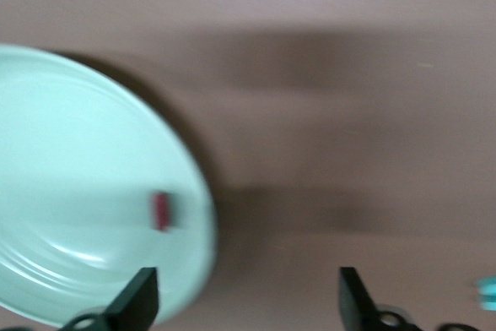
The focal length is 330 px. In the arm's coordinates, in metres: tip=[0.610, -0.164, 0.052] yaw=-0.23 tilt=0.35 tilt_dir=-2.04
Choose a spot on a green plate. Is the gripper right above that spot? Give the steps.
Green plate: at (86, 153)
Going straight down, the gripper lands at: (260, 212)
Gap right in the image: about -0.106 m
Gap up in the image: about 0.044 m
Image right, in the arm's axes = (cos(yaw), sin(yaw)) = (cos(-0.23), sin(-0.23)) = (0.974, -0.228)
Image up, in the arm's axes = (-sin(yaw), cos(yaw)) = (0.228, 0.974)
Move = gap right * image right + gap up * image up = -0.106 * (0.974, -0.228) + 0.044 * (0.228, 0.974) = (-0.093, 0.067) m
Target = tip + move = (0.610, -0.164) + (-0.093, 0.067) = (0.517, -0.097) m
Distance to move = sqrt((-0.093)^2 + 0.067^2) = 0.115 m
Lined up (within 0.02 m)? 0.115 >= 0.02, so no
